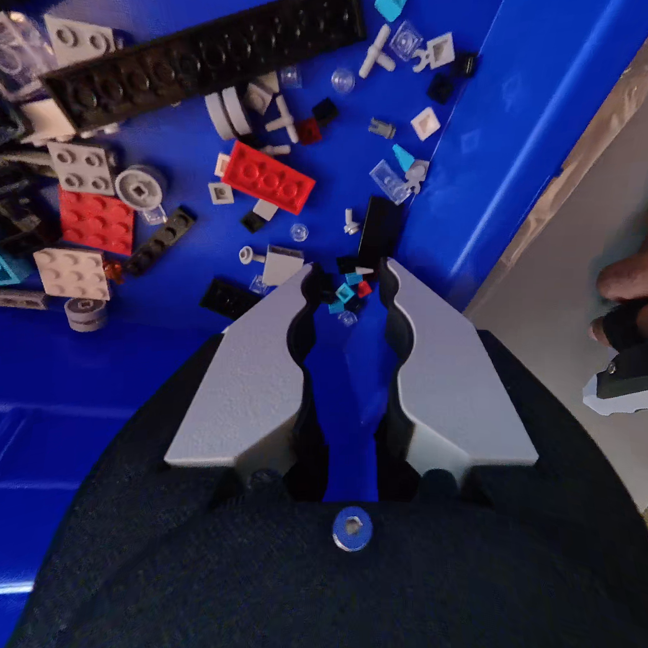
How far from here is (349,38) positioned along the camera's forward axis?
4.03 inches

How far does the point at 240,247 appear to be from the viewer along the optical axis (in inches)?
6.03

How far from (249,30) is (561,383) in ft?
0.970

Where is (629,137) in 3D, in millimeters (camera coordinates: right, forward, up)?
(141, 138, 86)

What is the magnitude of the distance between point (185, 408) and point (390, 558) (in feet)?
0.167

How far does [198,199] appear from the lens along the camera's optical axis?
13.8cm

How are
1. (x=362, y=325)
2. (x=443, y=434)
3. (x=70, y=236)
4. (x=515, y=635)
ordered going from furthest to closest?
(x=362, y=325) → (x=70, y=236) → (x=443, y=434) → (x=515, y=635)

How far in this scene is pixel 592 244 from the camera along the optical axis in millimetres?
174

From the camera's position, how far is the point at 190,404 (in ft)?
0.257

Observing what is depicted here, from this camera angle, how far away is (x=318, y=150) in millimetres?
128

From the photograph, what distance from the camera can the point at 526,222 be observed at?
15.9 cm

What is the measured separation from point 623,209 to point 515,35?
123 mm

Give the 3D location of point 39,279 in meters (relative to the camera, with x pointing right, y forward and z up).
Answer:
(-0.123, 0.157, 0.020)

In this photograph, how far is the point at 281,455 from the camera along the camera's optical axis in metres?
0.073

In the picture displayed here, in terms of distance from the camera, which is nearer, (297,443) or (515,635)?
(515,635)

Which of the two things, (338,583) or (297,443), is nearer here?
(338,583)

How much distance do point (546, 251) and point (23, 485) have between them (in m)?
0.245

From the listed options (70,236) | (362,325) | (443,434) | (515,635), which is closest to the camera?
(515,635)

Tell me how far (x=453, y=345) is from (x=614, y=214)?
0.513ft

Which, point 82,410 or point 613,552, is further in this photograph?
point 82,410

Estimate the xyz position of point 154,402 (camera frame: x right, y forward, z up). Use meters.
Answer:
(-0.037, 0.080, -0.017)

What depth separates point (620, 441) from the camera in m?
0.329
